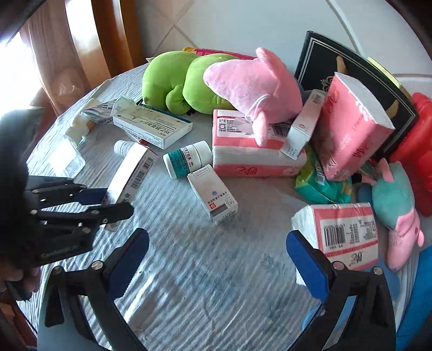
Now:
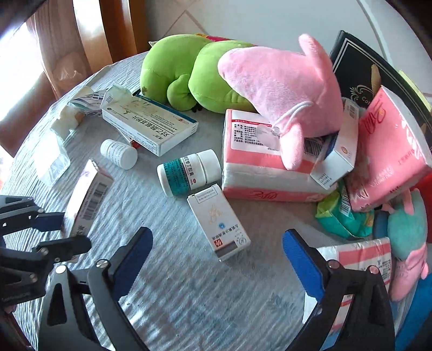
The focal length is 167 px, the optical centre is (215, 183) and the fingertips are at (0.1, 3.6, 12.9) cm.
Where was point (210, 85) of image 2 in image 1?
[199, 92]
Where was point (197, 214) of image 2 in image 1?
[195, 186]
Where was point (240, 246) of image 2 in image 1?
[230, 207]
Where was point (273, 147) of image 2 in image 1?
[248, 132]
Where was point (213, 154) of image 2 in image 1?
[205, 144]
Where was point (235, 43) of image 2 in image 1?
[217, 56]
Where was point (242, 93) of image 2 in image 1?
[222, 96]
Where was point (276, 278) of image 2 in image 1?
[266, 240]
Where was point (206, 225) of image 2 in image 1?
[202, 193]
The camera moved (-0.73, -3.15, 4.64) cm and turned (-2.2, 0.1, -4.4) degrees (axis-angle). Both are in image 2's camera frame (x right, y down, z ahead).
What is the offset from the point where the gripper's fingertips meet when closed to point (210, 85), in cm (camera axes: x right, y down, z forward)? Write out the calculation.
Same point in image 1: (199, 92)
Lens distortion: too large to triangulate
Depth by eye: about 16.3 cm
Right of the camera: about -0.5 cm
Down from the camera: about -10.9 cm
Offset = (right, down, depth) - fingertips = (-0.5, -10.9, 16.3) - (0.1, 3.6, 12.9) = (-0.6, -14.5, 3.4) cm
Would the fingertips close on that exact spot? no
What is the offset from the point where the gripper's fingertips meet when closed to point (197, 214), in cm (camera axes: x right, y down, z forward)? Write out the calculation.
Same point in image 1: (195, 186)
Lens distortion: small
Corrected for the turn = (195, 186) rotated by (2.2, -0.1, 4.4) degrees = (195, 178)
Disparity in y = 178 - 214 = -36 px
Pixels from centre = 178 - 183 = -5 px
Depth = (focal length * move down - pixels from centre * move ahead) / disparity = (167 * (-3.15) - (-5) * 4.64) / (-36) = (-526.05 - (-23.2)) / (-36) = -502.85 / (-36) = 14.0 cm
Right of the camera = (x - centre x) * depth / focal length = (197 - 215) * 14.0 / 167 = -1.5 cm
Down from the camera = (y - centre y) * depth / focal length = (214 - 183) * 14.0 / 167 = 2.6 cm
Offset = (right, down, depth) - fingertips = (-1.5, 2.6, 14.0) - (0.1, 3.6, 12.9) = (-1.6, -1.0, 1.1) cm
Would the fingertips close on that exact spot? maybe
